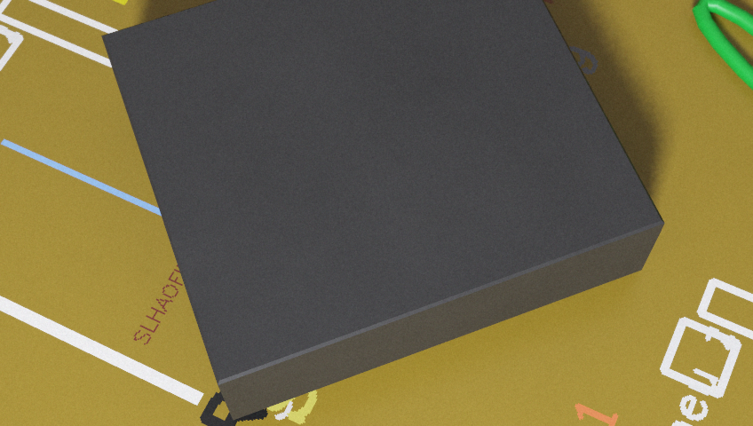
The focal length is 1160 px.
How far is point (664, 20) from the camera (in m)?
0.39
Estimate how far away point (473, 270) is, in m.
0.31
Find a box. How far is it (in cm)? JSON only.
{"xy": [372, 177], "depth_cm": 32.3}
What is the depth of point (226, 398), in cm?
31.0
